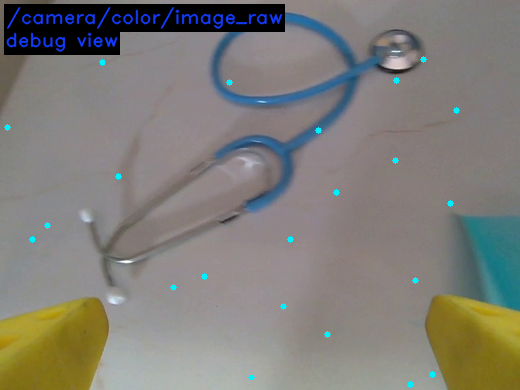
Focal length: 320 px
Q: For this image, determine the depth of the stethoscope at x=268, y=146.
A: 279 mm
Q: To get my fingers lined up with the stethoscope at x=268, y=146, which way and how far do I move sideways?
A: right: 4 mm
